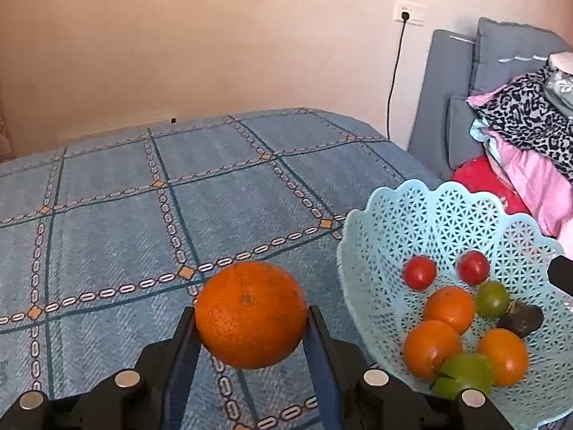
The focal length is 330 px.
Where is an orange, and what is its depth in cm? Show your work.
Position in the image: (250, 311)
Edges: (195, 315), (306, 315)
Apparent size = 306 - 195 = 111 px
Actual size ≈ 3.8 cm
Distance from the camera = focal length · actual size / apparent size = 330 · 3.8 / 111 = 11.3 cm
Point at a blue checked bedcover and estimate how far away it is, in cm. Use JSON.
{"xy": [7, 279], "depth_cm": 22.5}
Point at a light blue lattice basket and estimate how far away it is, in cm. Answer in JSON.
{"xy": [406, 221], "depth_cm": 25.7}
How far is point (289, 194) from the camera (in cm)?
32.3
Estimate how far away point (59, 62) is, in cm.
80.0
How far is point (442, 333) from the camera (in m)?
0.167
